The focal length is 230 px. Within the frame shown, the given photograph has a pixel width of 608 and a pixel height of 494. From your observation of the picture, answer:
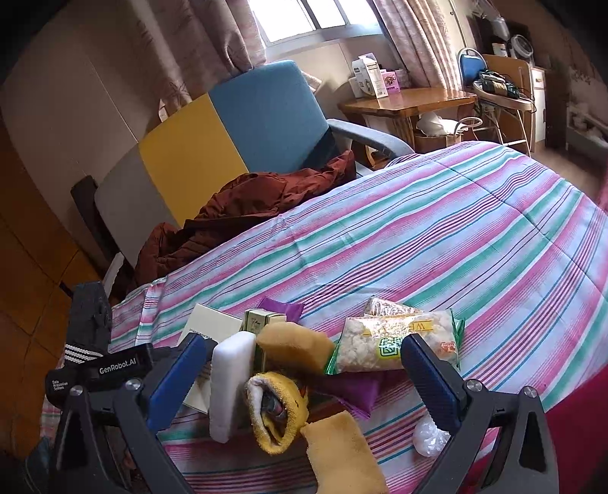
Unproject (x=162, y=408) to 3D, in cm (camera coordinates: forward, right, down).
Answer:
(6.1, -5.1, 5.2)

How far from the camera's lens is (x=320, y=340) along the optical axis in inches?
6.98

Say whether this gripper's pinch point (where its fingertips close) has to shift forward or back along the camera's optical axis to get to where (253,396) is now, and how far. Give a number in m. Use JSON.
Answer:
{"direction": "forward", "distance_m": 0.025}

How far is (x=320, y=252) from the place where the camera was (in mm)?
333

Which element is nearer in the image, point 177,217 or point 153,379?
point 153,379

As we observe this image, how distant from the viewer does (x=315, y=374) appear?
0.598 feet

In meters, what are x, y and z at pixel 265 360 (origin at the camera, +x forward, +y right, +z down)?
(0.190, -0.032, 0.082)

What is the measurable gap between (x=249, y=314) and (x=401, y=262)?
186 millimetres

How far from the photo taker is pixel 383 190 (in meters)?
0.380

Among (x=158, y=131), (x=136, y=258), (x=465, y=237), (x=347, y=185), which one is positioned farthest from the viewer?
(x=136, y=258)

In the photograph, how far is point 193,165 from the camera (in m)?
0.803

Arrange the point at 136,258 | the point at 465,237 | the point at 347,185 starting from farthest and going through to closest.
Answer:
1. the point at 136,258
2. the point at 347,185
3. the point at 465,237

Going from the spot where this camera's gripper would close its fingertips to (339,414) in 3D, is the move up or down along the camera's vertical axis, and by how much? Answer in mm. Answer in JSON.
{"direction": "down", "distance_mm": 67}

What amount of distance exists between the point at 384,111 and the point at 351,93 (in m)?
0.488

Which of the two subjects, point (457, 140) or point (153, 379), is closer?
point (153, 379)

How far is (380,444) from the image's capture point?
14.5cm

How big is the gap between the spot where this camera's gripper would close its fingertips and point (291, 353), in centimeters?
5.5

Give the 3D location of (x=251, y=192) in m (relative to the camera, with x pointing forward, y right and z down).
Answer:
(0.532, -0.123, -0.175)

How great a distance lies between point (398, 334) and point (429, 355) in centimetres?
8.8

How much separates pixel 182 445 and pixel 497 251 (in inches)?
17.80

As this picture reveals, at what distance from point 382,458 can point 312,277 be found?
0.230 metres

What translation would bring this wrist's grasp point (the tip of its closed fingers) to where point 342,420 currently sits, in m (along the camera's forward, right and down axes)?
(0.005, 0.026, 0.070)

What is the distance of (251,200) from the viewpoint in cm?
53.1

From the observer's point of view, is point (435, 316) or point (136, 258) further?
point (136, 258)

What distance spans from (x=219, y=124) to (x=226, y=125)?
0.033m

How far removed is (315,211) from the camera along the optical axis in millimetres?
405

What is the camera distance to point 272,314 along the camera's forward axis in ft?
0.746
